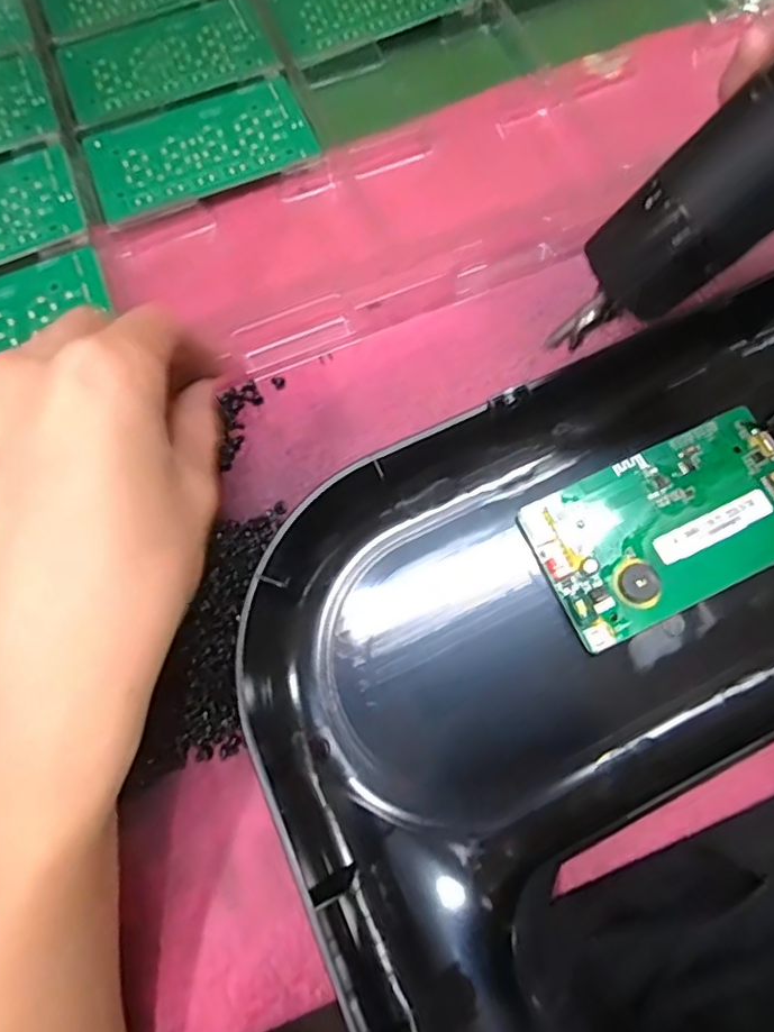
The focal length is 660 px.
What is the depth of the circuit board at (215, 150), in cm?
32.5
